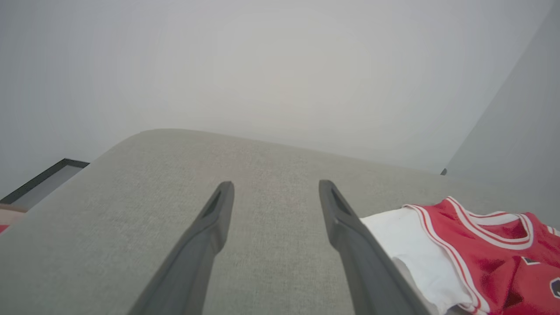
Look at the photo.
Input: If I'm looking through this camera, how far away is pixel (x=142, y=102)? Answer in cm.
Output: I'd say 65.9 centimeters.
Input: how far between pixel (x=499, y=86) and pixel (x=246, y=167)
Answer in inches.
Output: The distance is about 29.0 inches.
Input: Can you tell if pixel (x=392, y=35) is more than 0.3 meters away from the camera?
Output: Yep.
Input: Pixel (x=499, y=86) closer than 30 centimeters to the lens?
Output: Nope.
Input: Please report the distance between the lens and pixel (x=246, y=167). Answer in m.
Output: Approximately 0.348 meters.
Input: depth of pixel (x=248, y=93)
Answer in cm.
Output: Roughly 62.2 centimeters.
